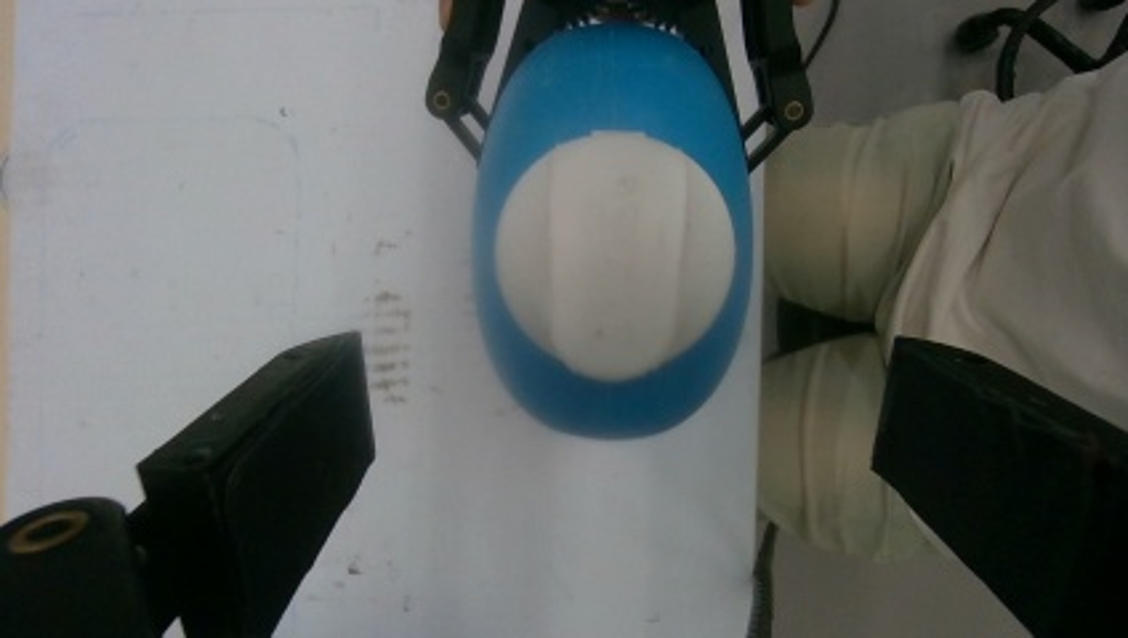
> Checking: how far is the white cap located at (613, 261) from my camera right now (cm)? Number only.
7.7
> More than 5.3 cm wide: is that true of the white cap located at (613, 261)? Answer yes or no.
no
